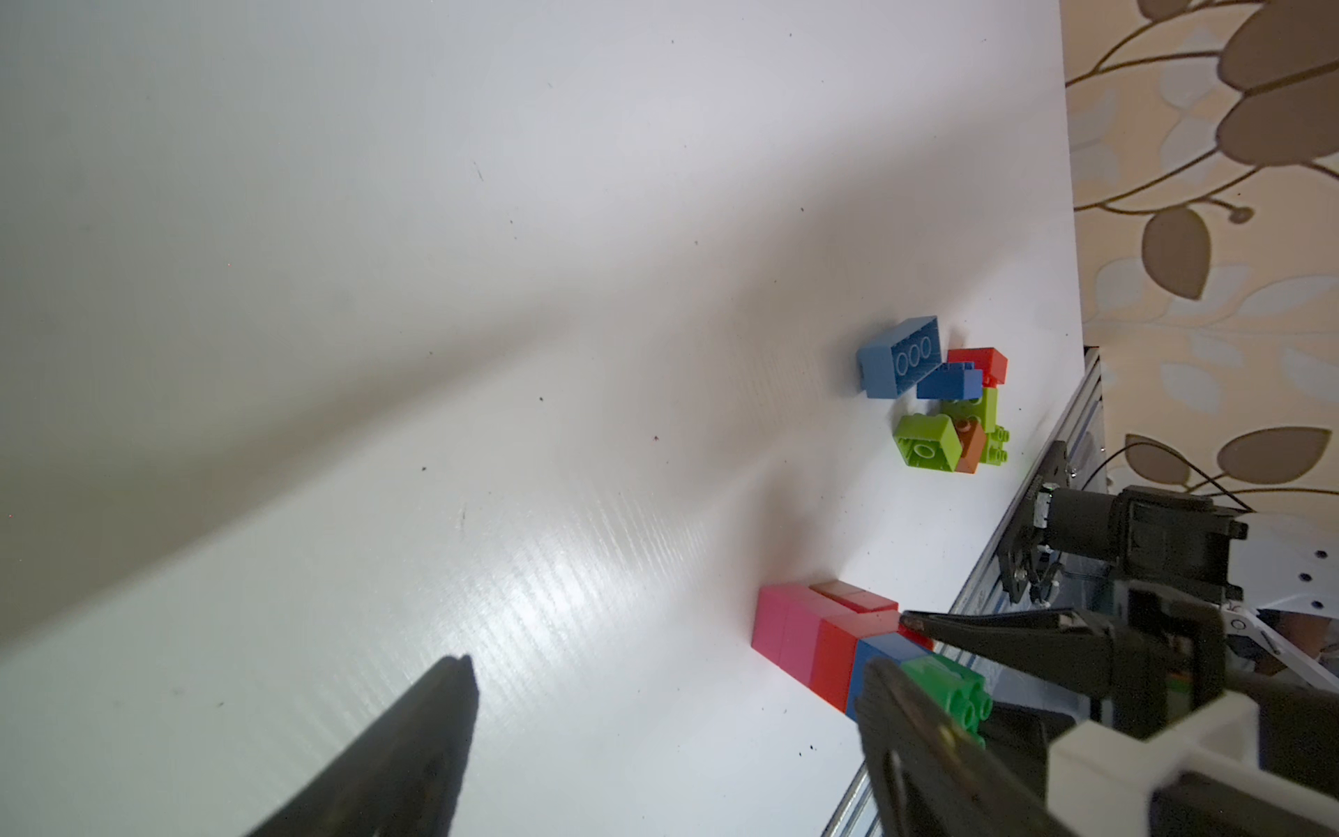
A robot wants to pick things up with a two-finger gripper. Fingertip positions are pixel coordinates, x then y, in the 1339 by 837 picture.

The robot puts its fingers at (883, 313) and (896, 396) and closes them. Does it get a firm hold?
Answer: Yes

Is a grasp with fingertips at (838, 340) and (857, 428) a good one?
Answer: No

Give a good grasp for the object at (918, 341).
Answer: [[889, 408], [891, 301]]

